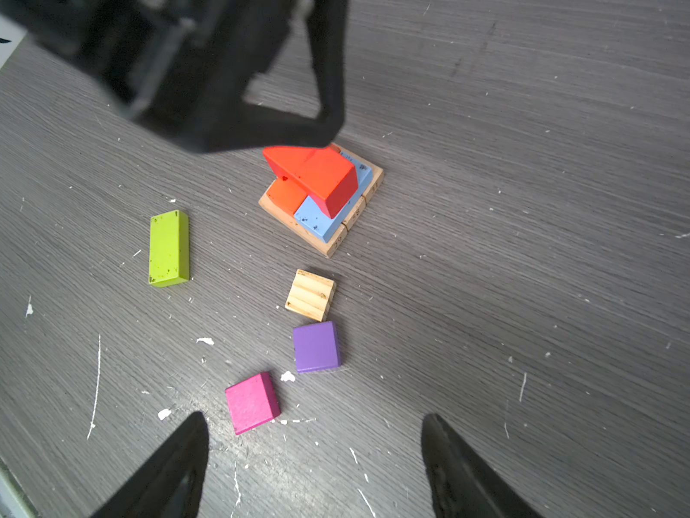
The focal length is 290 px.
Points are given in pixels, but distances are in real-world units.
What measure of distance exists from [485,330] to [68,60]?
8.92 inches

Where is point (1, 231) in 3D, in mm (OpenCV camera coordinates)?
(-394, -30, 293)

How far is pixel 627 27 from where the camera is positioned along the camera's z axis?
24.9 centimetres

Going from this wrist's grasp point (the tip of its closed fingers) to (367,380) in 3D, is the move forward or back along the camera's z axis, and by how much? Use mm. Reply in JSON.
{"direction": "forward", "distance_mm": 111}

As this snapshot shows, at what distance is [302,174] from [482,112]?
16.2 cm

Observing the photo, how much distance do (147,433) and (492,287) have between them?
0.911ft

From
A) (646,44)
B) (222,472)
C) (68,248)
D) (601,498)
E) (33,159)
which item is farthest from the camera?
(33,159)

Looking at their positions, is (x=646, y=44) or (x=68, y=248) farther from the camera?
(x=68, y=248)

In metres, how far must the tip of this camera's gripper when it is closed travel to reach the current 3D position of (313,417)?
0.122

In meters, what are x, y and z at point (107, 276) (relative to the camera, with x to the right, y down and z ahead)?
(-0.229, 0.016, 0.257)

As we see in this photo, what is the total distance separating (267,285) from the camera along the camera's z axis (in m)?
0.233

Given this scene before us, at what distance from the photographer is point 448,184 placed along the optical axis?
234 mm

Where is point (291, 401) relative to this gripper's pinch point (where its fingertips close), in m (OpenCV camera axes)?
(-0.029, 0.046, 0.114)

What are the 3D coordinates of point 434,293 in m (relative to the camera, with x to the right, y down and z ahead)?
(0.062, 0.023, 0.214)

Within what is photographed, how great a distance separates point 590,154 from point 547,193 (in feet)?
0.133

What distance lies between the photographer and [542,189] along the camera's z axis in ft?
0.733

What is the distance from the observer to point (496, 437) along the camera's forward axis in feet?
0.610

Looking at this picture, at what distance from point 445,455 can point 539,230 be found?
0.186 meters

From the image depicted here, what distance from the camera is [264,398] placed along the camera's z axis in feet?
0.642

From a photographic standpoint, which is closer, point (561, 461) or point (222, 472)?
point (561, 461)

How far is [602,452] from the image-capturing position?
0.179 meters

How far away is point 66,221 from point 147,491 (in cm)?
35.1

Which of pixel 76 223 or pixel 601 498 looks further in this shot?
pixel 76 223

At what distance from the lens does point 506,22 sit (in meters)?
0.267

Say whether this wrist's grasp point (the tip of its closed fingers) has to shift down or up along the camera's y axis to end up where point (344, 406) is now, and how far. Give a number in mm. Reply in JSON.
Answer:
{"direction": "down", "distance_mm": 45}

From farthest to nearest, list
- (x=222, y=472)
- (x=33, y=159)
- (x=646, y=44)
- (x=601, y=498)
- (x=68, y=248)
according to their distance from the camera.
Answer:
1. (x=33, y=159)
2. (x=68, y=248)
3. (x=646, y=44)
4. (x=222, y=472)
5. (x=601, y=498)

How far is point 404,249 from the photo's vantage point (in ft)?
0.739
